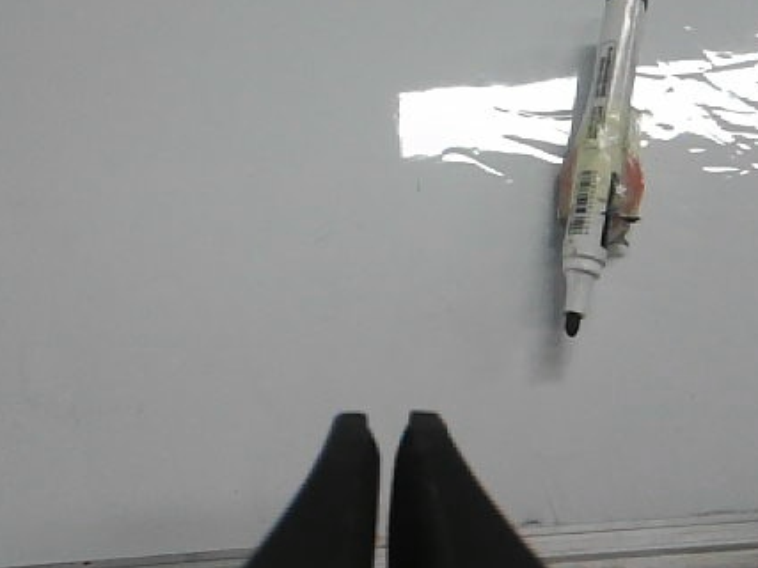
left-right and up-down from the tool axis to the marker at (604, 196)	76 mm to the right and 22 mm down
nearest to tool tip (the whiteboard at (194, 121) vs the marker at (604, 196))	marker
